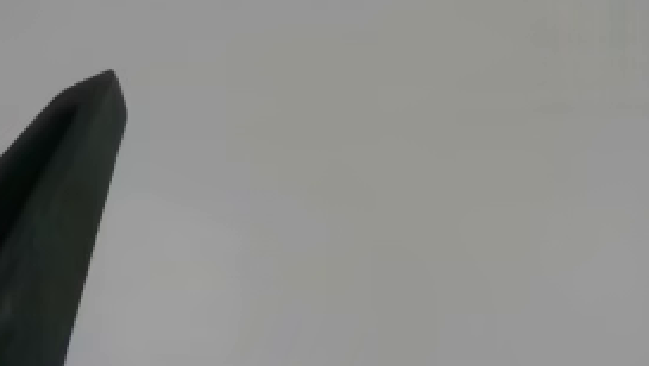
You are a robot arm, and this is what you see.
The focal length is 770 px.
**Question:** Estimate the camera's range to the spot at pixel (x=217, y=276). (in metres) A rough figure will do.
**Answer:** Depth: 0.28 metres.

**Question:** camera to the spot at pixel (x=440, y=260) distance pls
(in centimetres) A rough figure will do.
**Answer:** About 28 centimetres.

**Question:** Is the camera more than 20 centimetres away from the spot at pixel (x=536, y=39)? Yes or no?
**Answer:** Yes.

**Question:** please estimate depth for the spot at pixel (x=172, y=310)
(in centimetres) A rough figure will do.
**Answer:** It's roughly 27 centimetres from the lens.

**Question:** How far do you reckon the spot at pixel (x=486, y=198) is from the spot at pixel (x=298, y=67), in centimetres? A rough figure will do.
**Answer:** About 11 centimetres, straight-line.

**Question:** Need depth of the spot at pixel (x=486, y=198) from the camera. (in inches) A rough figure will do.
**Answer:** The spot at pixel (x=486, y=198) sits about 12 inches away.

